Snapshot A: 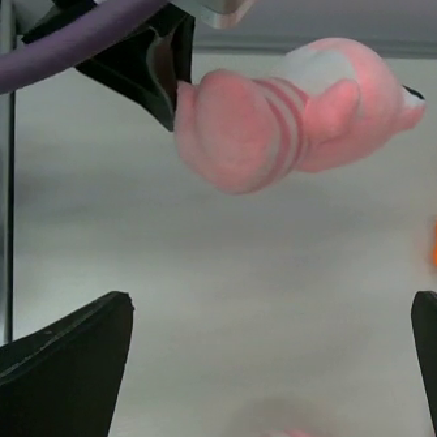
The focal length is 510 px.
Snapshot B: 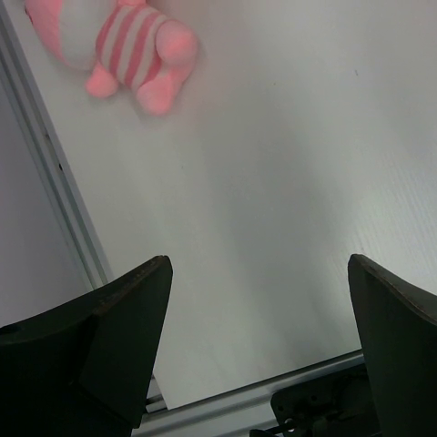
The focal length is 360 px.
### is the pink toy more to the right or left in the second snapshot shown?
Left

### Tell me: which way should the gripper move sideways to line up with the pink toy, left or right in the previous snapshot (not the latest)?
Right

